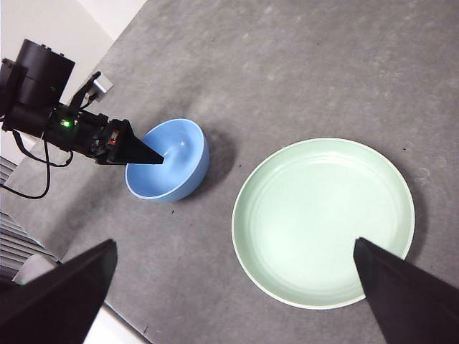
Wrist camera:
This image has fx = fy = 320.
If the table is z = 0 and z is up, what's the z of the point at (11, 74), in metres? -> 0.23
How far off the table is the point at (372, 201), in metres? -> 0.00
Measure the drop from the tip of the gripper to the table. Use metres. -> 0.25
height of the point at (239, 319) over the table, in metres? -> 0.00
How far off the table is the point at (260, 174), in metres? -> 0.02
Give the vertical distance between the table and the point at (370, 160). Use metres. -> 0.02
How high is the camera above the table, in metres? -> 0.36
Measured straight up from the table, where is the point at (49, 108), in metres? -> 0.18
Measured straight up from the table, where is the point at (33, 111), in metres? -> 0.20
